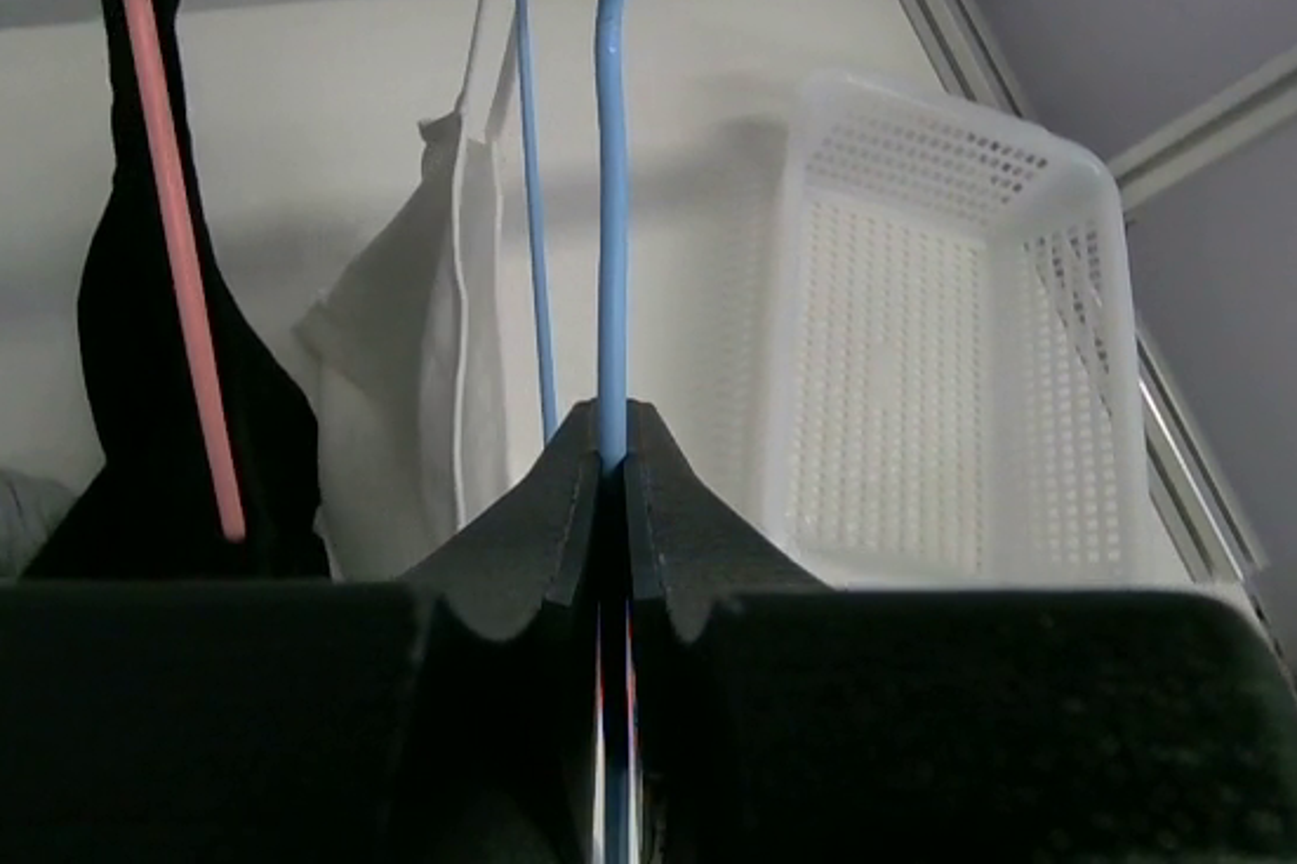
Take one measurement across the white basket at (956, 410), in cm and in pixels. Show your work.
Actual size ≈ 24.8 cm
Opposite edges: (775, 328), (1133, 328)
Size in pixels = 1133 - 775 = 358 px
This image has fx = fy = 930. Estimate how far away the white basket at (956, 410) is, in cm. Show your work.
Distance = focal length · actual size / size in pixels = 930 · 24.8 / 358 = 64.4 cm
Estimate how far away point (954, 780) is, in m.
0.030
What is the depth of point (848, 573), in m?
0.613
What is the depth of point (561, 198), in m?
0.653
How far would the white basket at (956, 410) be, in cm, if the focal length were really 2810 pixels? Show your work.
Distance = focal length · actual size / size in pixels = 2810 · 24.8 / 358 = 194.7 cm
